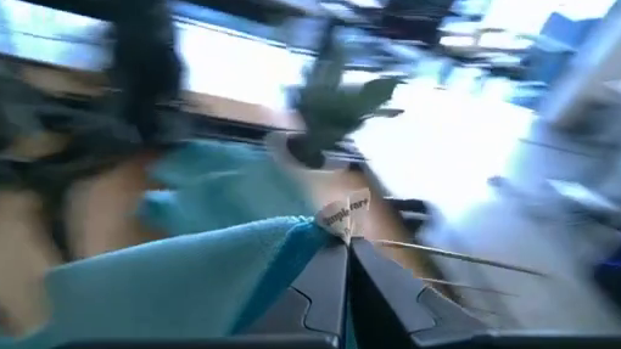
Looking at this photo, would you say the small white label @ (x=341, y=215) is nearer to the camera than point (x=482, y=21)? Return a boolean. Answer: true
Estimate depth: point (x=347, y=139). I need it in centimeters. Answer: 49.7 centimeters or so.
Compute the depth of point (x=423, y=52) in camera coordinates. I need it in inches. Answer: Close to 120.1 inches.
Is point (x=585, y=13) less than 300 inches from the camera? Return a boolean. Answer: true
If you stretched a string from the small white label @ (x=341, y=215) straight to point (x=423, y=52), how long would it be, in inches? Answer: My estimate is 126.3 inches.
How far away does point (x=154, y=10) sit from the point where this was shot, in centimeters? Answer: 45.6 centimeters.
